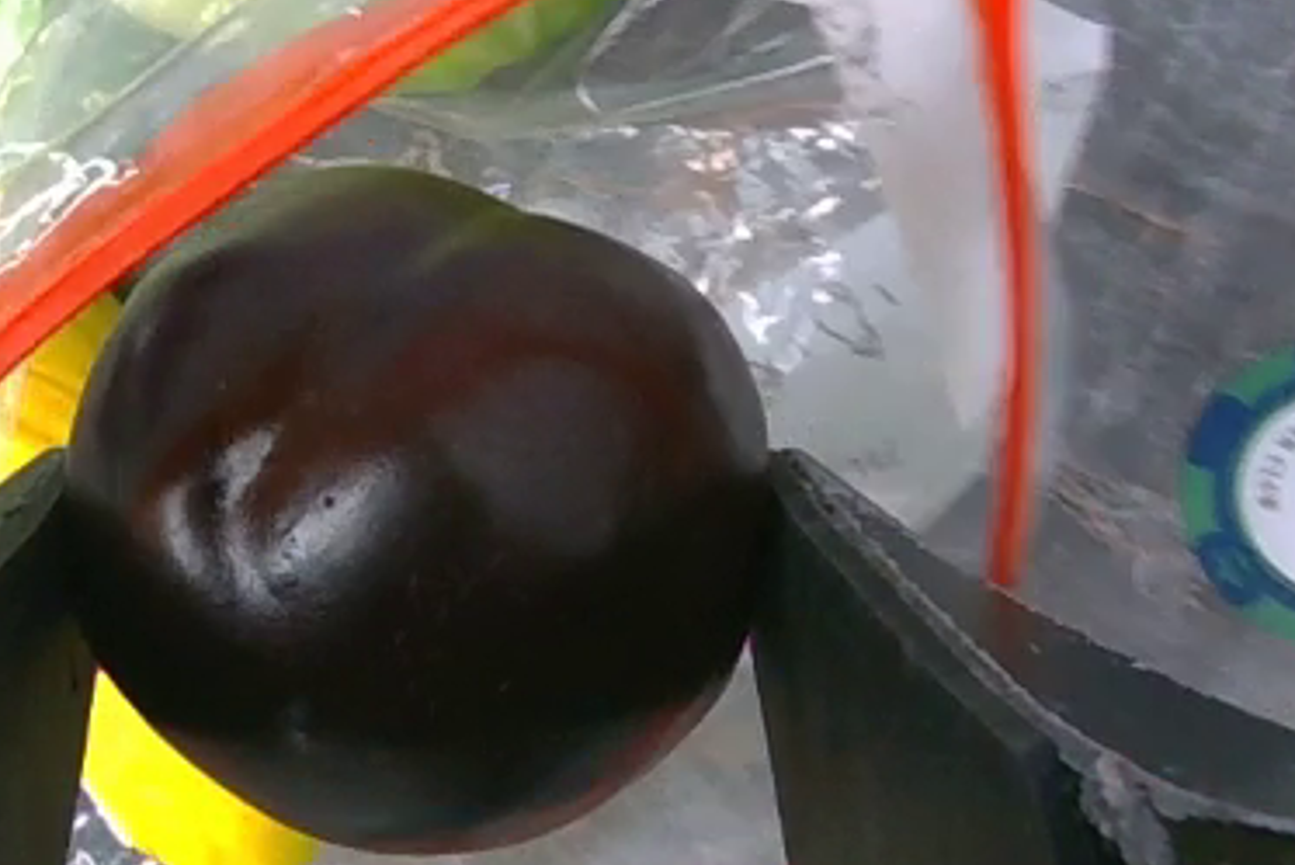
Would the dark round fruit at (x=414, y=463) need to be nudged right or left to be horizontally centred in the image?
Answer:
right
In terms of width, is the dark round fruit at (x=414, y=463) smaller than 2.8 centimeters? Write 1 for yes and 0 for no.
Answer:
0
